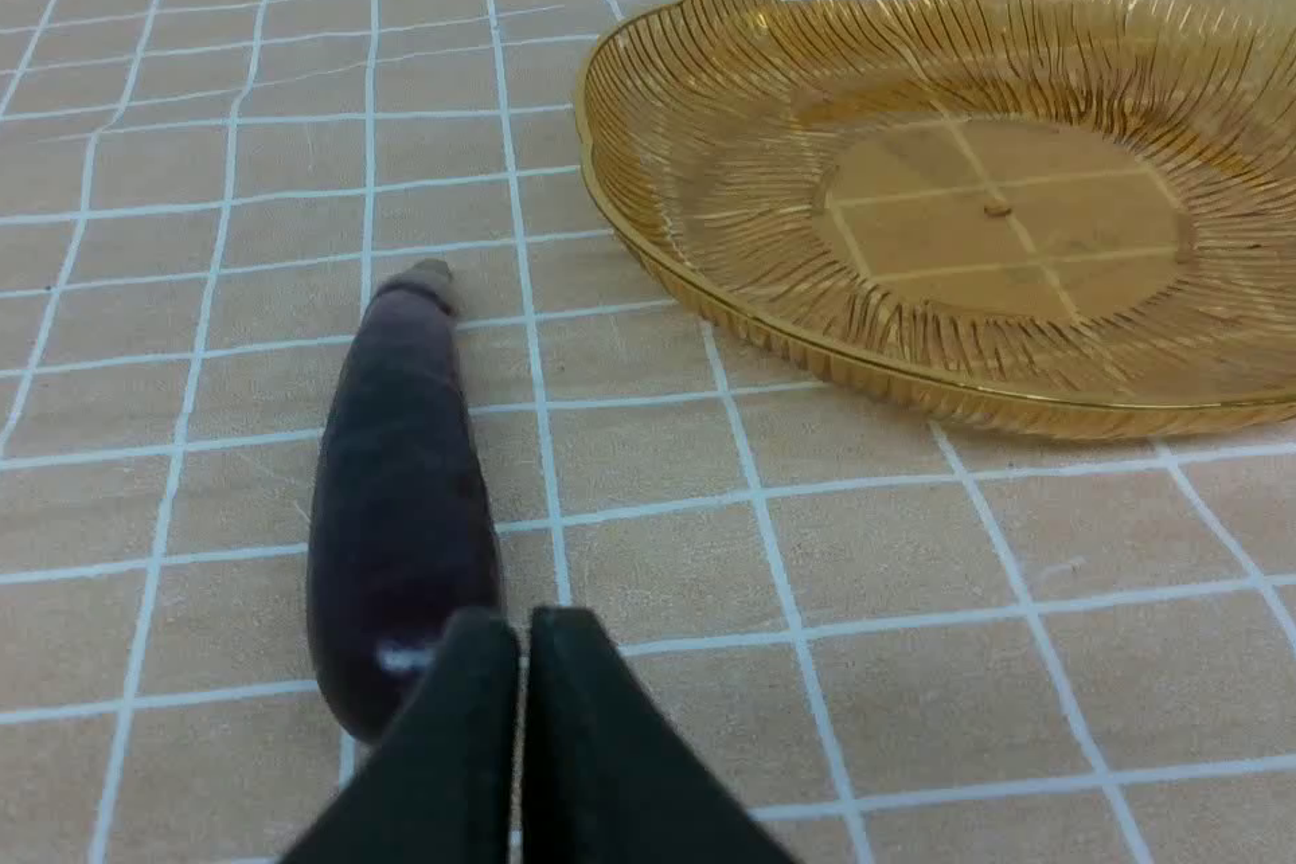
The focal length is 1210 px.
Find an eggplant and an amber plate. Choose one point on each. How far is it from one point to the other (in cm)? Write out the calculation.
Eggplant: pixel (402, 526), depth ≈ 23.8 cm
Amber plate: pixel (964, 140), depth ≈ 38.2 cm
Difference across the image ≈ 19.6 cm
Depth difference = 38.2 - 23.8 = 14.4 cm
Distance = sqrt(difference across the image^2 + depth difference^2) = sqrt(19.6^2 + 14.4^2) = 24.3 cm
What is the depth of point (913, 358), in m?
0.313
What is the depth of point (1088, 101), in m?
0.387
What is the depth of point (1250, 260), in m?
0.329
